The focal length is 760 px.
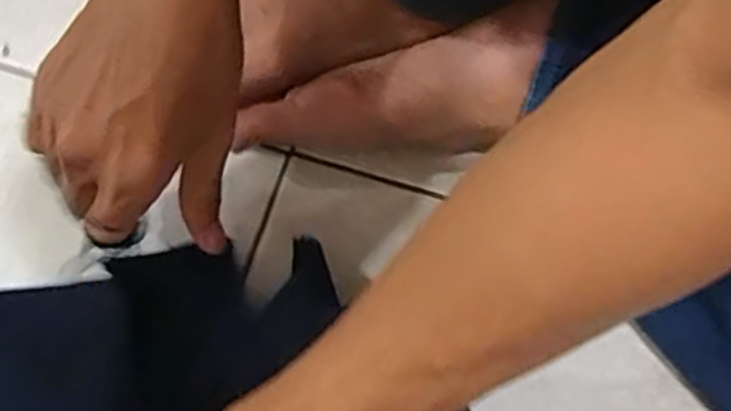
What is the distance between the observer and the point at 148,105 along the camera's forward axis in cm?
30.5

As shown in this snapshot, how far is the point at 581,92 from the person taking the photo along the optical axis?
0.256 m

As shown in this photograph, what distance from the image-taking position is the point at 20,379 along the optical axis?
390 millimetres

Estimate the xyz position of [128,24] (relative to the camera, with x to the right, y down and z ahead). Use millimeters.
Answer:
(-96, -73, 299)

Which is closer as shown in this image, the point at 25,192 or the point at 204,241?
the point at 204,241

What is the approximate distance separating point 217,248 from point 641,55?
21.6 centimetres

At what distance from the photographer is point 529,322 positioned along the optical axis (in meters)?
0.263

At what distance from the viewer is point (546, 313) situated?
0.853 feet

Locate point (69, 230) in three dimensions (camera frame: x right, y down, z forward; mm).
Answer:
(-161, 12, 417)

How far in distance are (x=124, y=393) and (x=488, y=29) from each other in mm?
267

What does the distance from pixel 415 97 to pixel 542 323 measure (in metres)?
0.177

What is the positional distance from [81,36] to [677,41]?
0.231 meters

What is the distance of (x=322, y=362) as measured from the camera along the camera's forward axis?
0.301m

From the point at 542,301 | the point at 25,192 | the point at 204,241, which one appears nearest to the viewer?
the point at 542,301

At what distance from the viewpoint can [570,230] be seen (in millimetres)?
250

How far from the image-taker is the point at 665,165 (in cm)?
23.5

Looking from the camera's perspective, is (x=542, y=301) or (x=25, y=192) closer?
(x=542, y=301)

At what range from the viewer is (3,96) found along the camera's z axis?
1.452 ft

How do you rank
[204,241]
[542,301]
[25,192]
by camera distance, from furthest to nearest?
[25,192] > [204,241] > [542,301]

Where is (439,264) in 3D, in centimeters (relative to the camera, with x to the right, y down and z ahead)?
(2.6, 1.9, 27.7)

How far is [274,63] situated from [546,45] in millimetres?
149

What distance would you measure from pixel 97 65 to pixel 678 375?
0.322 meters
